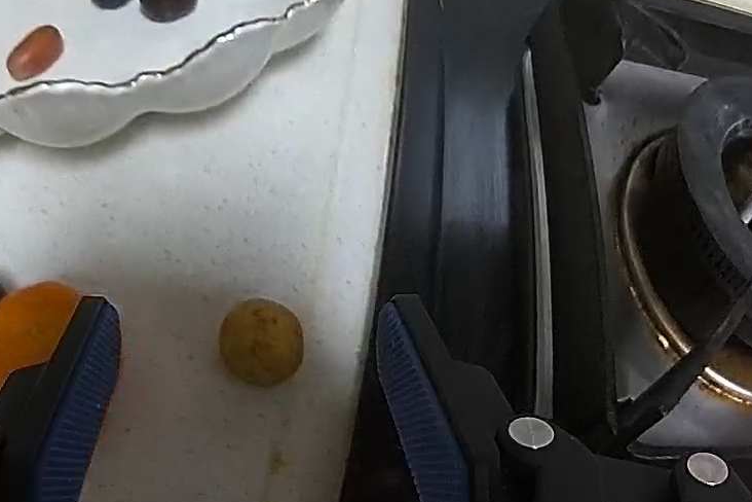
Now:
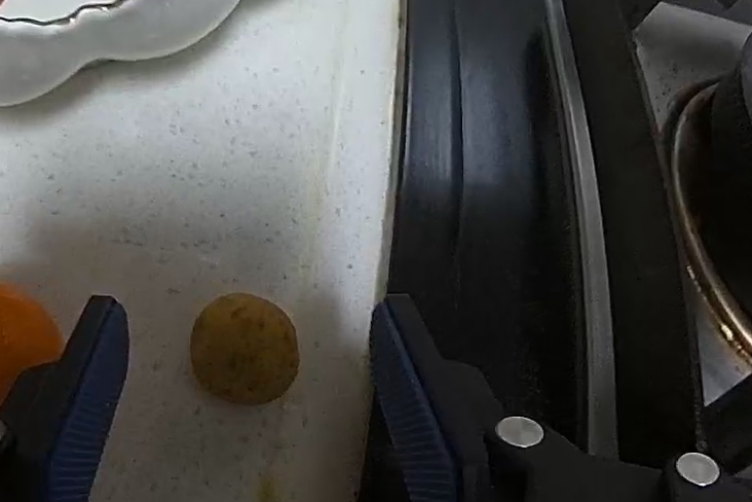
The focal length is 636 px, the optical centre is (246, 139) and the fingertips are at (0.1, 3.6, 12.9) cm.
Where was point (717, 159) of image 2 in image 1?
[660, 198]
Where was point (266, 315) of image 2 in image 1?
[279, 315]
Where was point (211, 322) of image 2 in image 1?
[236, 320]
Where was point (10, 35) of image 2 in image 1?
[88, 95]
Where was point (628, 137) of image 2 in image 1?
[572, 182]
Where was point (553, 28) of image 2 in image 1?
[526, 86]
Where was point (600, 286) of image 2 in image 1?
[545, 305]
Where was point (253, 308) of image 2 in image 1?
[269, 309]
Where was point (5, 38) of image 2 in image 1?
[83, 97]
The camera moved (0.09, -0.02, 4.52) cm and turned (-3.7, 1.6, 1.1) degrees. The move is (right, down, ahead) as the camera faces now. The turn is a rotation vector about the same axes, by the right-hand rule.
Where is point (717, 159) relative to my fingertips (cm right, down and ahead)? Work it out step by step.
In image 1: (660, 198)
Lens distortion: too large to triangulate
Depth ≈ 15.2 cm
Right of the camera ≈ 14.1 cm
Down from the camera ≈ 0.6 cm
Offset = (right, down, depth) − fingertips = (14.1, 0.6, 15.2) − (0.1, 3.6, 12.9) = (14.0, -3.0, 2.3) cm
Between the fingers? no
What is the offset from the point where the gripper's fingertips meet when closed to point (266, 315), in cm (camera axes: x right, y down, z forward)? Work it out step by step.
In image 1: (279, 315)
Lens distortion: small
Corrected for the turn = (279, 315) rotated by (3.7, -1.6, -1.1) degrees = (264, 271)
Shift in y = 271 − 315 = -44 px
Pixels from centre = 271 − 139 = 132 px
Depth = (focal length × move down − pixels from centre × move ahead) / shift = (636 × (-0.02) − 132 × 4.52) / (-44) = (-12.72 − 596.64) / (-44) = -609.36 / (-44) = 13.8 cm
Right of the camera = (x − centre x) × depth / focal length = (266 − 246) × 13.8 / 636 = 0.4 cm
Down from the camera = (y − centre y) × depth / focal length = (315 − 139) × 13.8 / 636 = 3.8 cm
Offset = (right, down, depth) − fingertips = (0.4, 3.8, 13.8) − (0.1, 3.6, 12.9) = (0.3, 0.2, 0.9) cm
Between the fingers? maybe
